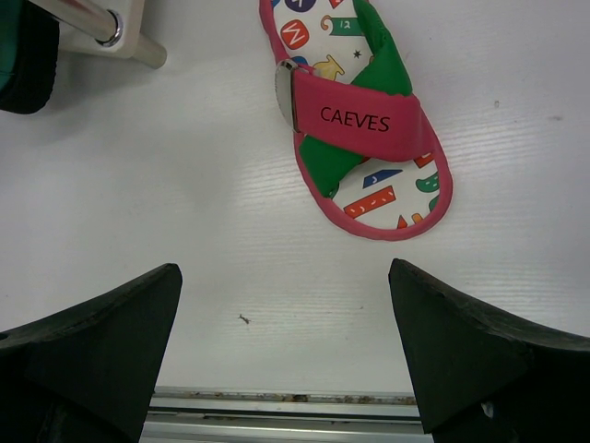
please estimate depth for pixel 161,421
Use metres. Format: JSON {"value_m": 0.39}
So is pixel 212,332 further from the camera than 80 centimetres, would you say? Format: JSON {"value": false}
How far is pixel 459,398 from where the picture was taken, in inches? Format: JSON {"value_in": 3}
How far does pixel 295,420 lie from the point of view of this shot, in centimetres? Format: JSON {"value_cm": 35}
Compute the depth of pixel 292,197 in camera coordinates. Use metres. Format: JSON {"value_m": 0.34}
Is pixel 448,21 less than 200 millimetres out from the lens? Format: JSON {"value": false}
